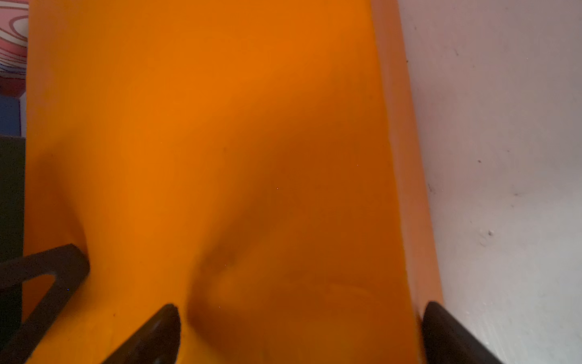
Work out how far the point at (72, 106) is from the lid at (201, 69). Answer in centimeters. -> 10.6 cm
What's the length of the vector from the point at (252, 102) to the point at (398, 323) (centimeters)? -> 7.9 cm
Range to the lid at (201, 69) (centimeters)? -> 10.4 cm
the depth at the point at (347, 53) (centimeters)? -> 7.8 cm
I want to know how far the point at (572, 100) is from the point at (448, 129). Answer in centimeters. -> 6.2 cm
